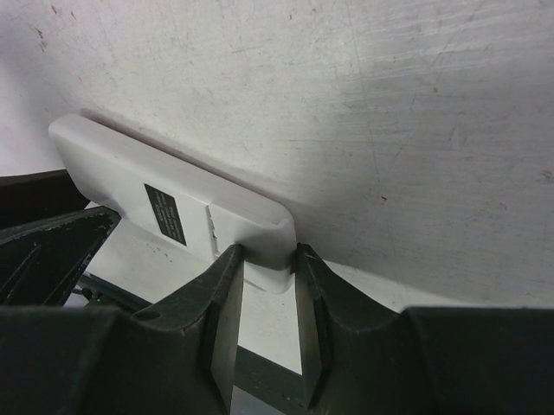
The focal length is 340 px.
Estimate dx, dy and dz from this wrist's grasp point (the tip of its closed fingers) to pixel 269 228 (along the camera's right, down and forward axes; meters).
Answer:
(0.001, -0.010, -0.022)

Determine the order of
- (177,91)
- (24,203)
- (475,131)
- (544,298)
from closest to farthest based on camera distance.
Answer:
(475,131) < (544,298) < (177,91) < (24,203)

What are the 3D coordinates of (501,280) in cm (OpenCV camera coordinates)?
(7.1, 2.3, 10.5)

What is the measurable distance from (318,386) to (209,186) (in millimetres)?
89

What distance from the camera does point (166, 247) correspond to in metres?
0.24

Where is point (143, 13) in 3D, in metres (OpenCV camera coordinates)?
(-0.044, -0.064, 0.112)

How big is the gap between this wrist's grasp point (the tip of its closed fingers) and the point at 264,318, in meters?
0.10

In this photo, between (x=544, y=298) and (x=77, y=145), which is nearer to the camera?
(x=544, y=298)

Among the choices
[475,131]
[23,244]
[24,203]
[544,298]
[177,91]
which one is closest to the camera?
[475,131]

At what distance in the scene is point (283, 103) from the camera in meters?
0.11

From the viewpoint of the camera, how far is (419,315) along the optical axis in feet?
0.11

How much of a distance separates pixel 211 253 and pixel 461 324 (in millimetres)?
139

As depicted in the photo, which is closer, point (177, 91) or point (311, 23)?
point (311, 23)

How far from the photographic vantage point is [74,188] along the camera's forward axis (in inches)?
8.14

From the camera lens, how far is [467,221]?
3.87 inches

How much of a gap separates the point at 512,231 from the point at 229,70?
0.10m

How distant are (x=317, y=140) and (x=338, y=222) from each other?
0.116 ft

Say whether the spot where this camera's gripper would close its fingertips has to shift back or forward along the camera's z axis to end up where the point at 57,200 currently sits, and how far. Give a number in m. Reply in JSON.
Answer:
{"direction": "forward", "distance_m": 0.054}

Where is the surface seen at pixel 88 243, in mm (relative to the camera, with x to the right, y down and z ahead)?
(-97, 19, 177)

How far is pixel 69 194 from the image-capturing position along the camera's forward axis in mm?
206

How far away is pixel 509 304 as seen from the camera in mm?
110

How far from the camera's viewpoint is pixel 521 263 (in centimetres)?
9.8

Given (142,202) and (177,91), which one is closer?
(177,91)

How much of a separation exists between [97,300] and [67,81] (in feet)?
1.23

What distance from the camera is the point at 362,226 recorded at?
123 millimetres

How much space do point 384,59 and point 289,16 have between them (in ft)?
0.09

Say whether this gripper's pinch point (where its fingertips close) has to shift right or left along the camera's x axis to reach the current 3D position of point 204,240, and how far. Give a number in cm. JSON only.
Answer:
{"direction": "left", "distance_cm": 2.9}
